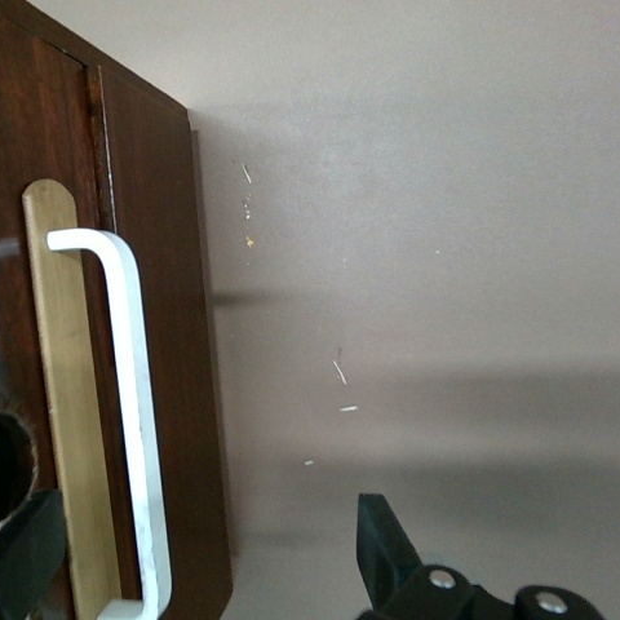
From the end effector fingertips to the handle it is 10 cm.
